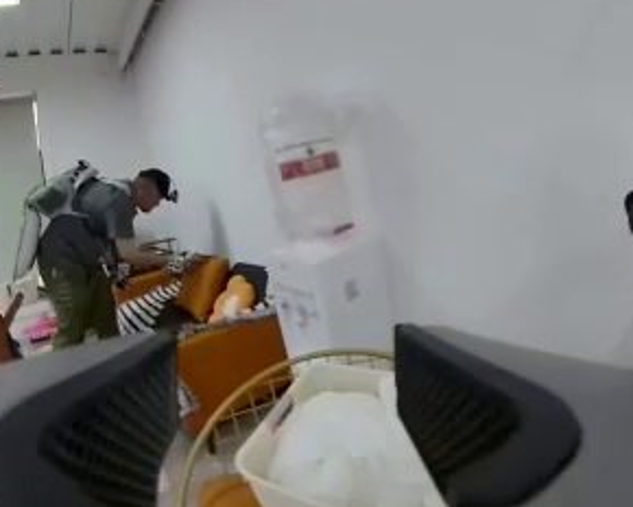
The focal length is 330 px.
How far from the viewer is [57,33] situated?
1980mm

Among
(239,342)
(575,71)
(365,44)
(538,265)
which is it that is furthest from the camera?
(239,342)

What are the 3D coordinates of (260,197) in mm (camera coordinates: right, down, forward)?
(-269, -266, 1557)

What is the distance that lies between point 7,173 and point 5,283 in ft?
3.47

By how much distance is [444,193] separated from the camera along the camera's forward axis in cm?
86.2

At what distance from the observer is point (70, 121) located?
8.286 feet

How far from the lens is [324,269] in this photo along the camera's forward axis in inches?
36.60

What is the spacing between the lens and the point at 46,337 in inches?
82.50

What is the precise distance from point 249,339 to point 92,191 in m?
1.11

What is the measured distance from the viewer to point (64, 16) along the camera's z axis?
1.78 m

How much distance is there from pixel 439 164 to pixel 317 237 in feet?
1.37

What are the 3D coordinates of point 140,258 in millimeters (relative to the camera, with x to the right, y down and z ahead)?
(-1621, 104, 2837)

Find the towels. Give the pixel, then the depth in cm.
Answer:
[348, 453], 42.0 cm

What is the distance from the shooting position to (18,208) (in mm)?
2404

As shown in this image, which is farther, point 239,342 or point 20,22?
point 20,22

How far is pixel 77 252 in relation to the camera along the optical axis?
142.4 centimetres

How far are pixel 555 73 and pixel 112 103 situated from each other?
360.9cm

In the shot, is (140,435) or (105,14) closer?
(140,435)
